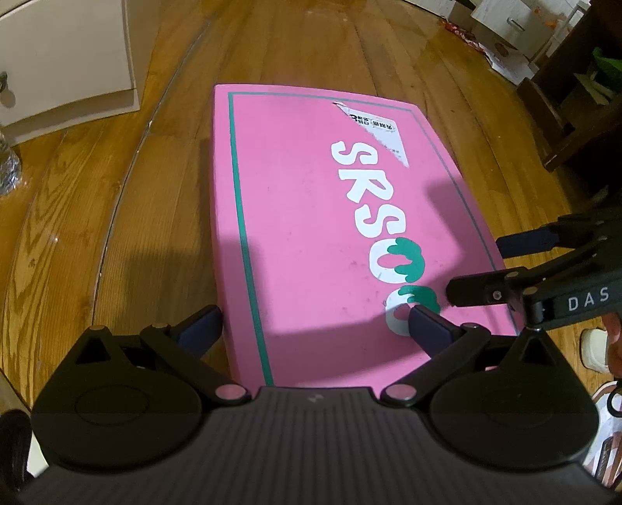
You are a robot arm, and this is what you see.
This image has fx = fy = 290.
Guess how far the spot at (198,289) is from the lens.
18.0 cm
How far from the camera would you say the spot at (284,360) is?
12.1 cm
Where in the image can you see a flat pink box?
(331,217)
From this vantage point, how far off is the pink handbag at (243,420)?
The camera can't see the pink handbag from here.
